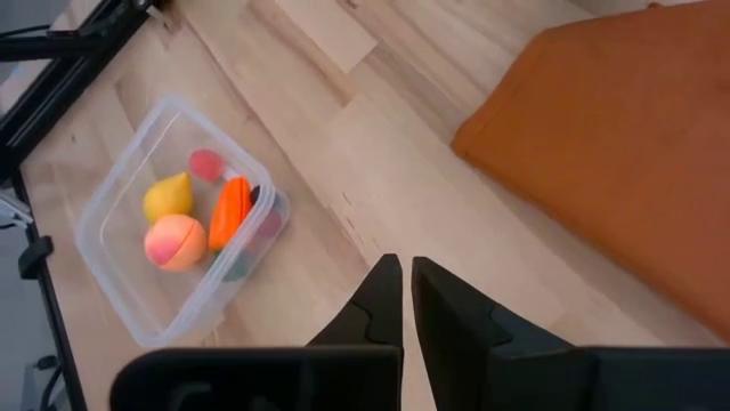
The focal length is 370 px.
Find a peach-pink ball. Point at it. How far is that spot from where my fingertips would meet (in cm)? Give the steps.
Where the fingertips would meet: pixel (400, 272), depth ≈ 10.9 cm
Peach-pink ball: pixel (176, 244), depth ≈ 32.7 cm
Ahead = object depth - fingertip depth = 32.7 - 10.9 = 21.8 cm
Right of the fingertips ≈ -17.7 cm
Down from the fingertips ≈ 1.3 cm
Distance = √(ahead² + right² + down²) = √(21.8² + (-17.7)² + 1.3²) = 28.1 cm
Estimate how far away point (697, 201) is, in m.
0.227
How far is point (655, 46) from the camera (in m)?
0.244
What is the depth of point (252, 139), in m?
0.378
